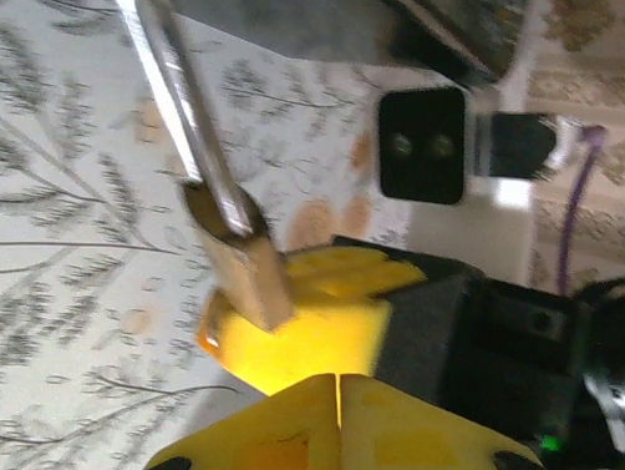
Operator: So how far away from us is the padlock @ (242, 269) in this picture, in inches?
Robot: Close to 3.8 inches.
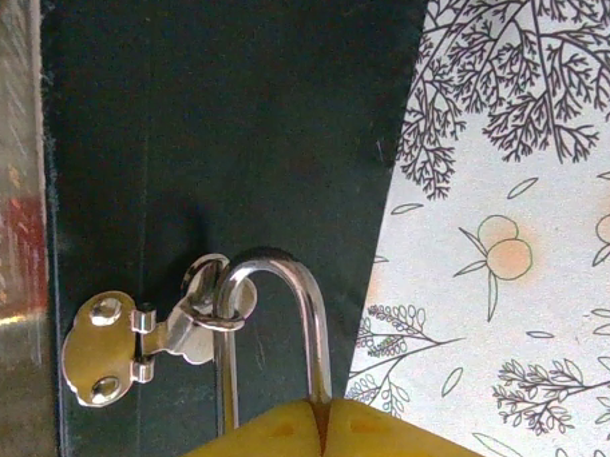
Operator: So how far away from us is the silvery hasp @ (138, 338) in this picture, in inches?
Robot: Close to 3.6 inches.
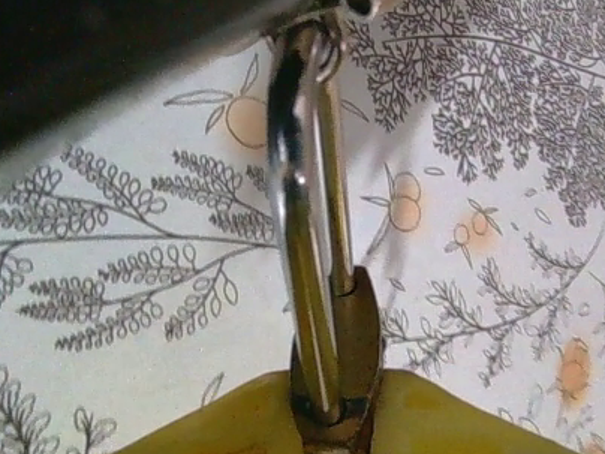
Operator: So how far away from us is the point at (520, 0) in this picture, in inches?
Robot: Close to 7.2 inches.
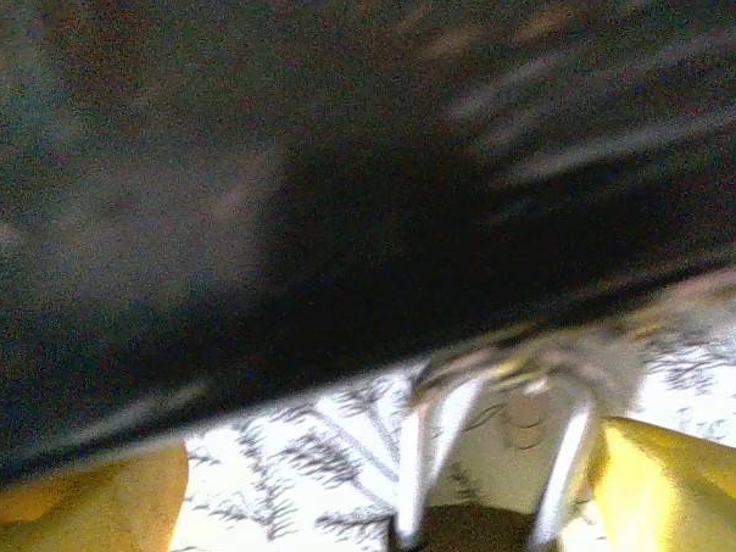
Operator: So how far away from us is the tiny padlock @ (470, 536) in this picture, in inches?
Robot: Close to 3.8 inches.
